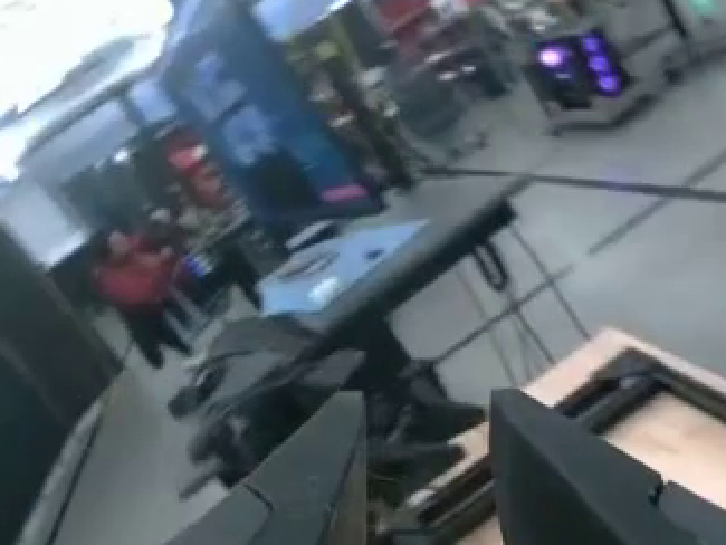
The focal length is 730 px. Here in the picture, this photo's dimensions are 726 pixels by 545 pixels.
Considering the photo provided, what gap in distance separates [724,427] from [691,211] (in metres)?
2.600

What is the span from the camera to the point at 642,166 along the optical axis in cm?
369.8

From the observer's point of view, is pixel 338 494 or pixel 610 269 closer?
pixel 338 494

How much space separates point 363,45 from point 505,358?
9.525 ft

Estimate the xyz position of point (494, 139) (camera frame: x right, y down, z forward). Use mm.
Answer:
(1007, -1009, 5554)

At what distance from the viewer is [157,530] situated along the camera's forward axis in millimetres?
3074

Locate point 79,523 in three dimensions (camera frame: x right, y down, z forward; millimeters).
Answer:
(-1461, 1296, 3672)

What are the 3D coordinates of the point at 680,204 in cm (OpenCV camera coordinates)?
(136.9, -29.2, 312.6)

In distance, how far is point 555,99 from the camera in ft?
16.079

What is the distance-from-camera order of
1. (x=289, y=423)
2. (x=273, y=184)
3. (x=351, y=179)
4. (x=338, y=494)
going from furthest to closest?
1. (x=273, y=184)
2. (x=351, y=179)
3. (x=289, y=423)
4. (x=338, y=494)

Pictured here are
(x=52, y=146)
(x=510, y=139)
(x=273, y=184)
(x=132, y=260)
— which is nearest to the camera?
(x=273, y=184)

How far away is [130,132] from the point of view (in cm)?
460.8

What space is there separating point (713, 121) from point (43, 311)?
3.969m

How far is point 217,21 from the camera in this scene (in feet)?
3.640

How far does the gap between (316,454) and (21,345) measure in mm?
4607

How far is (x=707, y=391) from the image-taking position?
0.722m

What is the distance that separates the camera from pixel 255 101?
1.179 meters

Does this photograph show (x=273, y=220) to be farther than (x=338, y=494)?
Yes

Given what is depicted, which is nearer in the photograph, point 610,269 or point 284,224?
point 284,224

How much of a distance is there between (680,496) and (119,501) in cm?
391.3

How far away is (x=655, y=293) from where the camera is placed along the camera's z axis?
263.0 centimetres

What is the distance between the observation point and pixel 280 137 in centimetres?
118.4

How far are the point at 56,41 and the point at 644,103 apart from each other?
3.617 m
